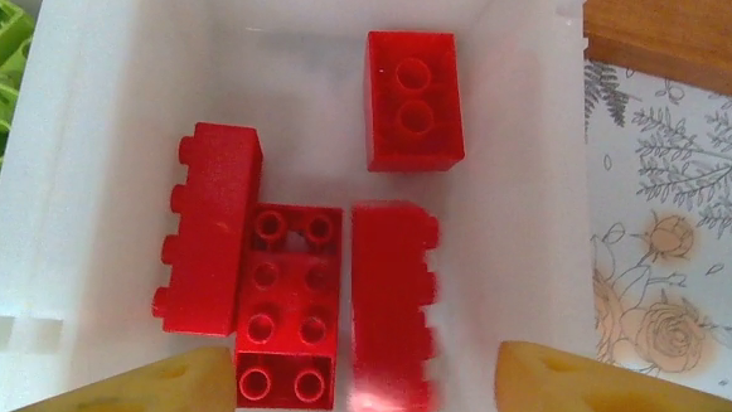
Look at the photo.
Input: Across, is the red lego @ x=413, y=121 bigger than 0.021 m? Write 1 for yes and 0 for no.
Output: 1
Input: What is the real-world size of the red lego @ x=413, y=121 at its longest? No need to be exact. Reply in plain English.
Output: Looks like 0.05 m.
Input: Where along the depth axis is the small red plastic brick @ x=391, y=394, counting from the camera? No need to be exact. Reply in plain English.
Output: About 0.14 m.
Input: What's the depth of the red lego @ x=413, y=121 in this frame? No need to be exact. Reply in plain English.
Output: Close to 0.17 m.
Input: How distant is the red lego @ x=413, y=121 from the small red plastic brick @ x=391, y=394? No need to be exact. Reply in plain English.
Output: 0.09 m or so.
